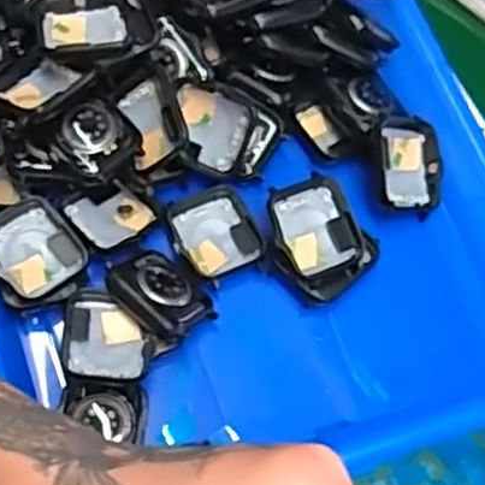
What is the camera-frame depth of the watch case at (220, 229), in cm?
36.3
